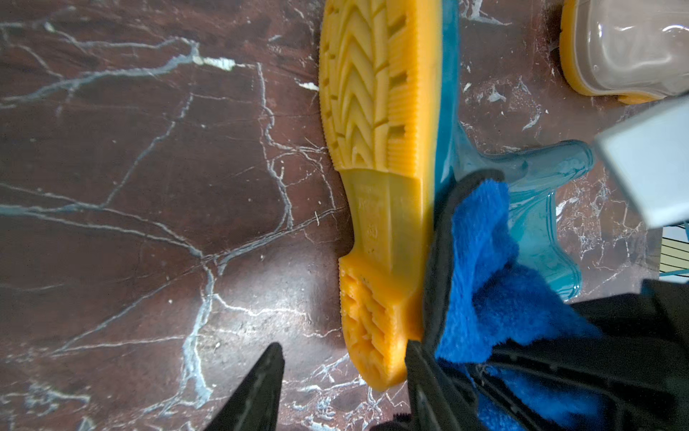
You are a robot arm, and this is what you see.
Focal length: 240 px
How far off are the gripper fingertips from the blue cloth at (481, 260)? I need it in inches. Roughly 2.8 in
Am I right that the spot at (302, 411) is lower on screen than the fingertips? Yes
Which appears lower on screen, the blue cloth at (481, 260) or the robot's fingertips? The robot's fingertips
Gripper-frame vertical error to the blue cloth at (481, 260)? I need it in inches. 0.8 in up
